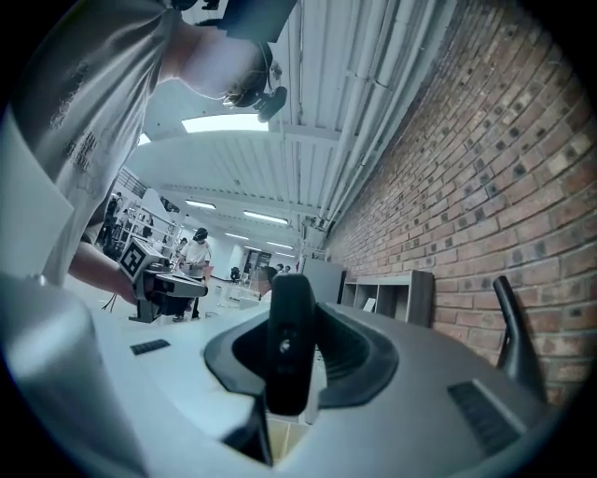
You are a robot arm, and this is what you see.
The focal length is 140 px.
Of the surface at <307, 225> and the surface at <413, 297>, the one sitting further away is the surface at <307, 225>.
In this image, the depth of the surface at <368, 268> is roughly 1.17 m.
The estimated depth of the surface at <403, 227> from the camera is 0.79 m.
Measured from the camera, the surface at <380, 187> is 1.21 m away.
